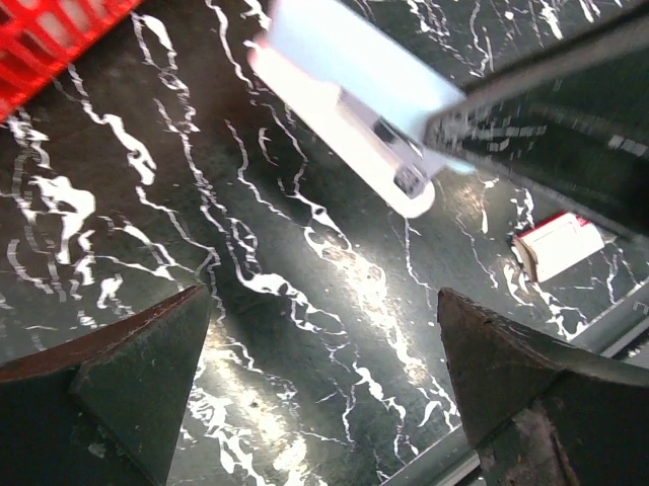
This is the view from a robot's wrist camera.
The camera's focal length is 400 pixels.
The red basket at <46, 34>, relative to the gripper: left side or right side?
left
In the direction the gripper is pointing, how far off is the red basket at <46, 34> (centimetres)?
14.2
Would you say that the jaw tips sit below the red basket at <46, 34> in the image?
yes
